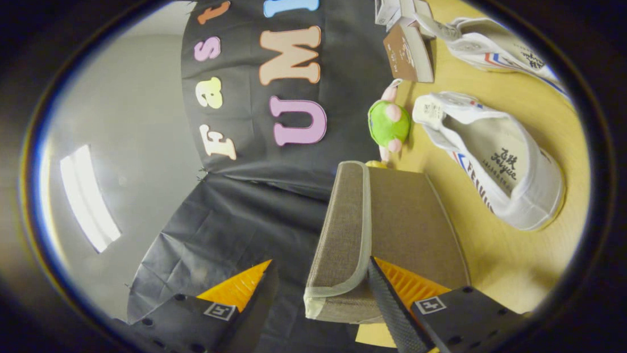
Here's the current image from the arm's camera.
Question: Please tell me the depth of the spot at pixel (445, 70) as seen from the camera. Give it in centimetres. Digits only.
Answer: 22.1

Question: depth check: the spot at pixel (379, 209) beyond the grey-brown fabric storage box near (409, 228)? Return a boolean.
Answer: True

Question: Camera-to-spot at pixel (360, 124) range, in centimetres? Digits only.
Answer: 87.9

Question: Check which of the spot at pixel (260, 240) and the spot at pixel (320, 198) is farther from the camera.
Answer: spot at pixel (320, 198)

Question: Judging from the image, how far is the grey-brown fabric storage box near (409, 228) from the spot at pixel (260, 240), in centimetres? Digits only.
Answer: 95.7

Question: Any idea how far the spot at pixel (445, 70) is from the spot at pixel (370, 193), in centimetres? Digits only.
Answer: 30.6

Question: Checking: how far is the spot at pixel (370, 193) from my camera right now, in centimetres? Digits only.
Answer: 23.2

